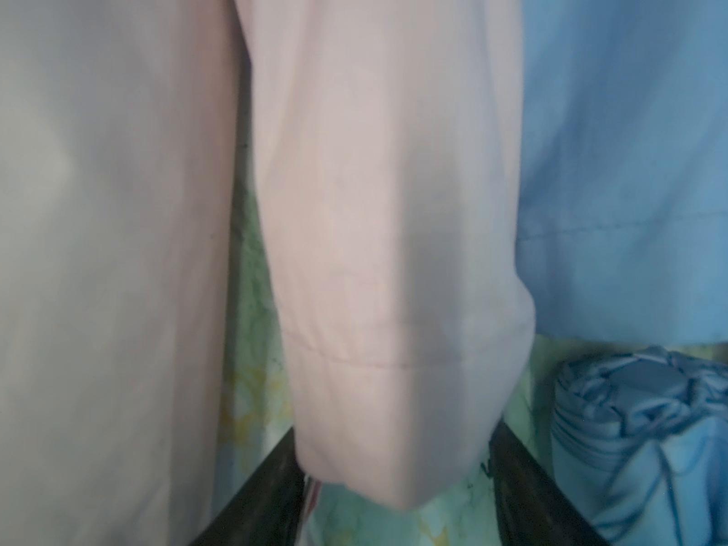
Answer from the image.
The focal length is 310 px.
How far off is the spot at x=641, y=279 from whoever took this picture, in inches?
2.7 in.
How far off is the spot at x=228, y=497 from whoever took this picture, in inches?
4.1 in.
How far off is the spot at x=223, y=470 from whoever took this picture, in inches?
4.0 in.
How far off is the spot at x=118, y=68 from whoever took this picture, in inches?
2.1 in.
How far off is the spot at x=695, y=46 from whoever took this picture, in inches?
2.4 in.
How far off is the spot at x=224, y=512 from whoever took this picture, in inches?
2.6 in.
